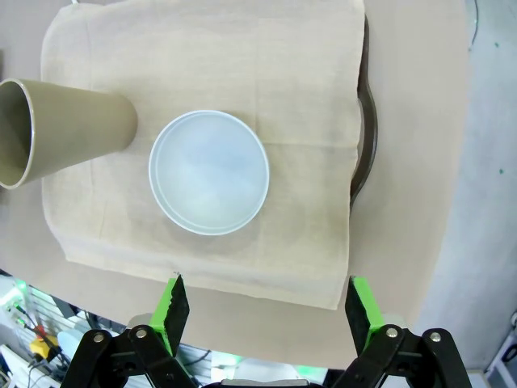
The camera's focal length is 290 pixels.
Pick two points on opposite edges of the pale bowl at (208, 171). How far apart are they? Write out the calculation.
Actual size ~ 11.4 cm
Opposite edges: (209, 111), (209, 235)
Size in the image = 235 - 111 = 124 px
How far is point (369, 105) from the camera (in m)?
0.245
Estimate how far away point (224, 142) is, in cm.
28.9
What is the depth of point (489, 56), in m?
0.913
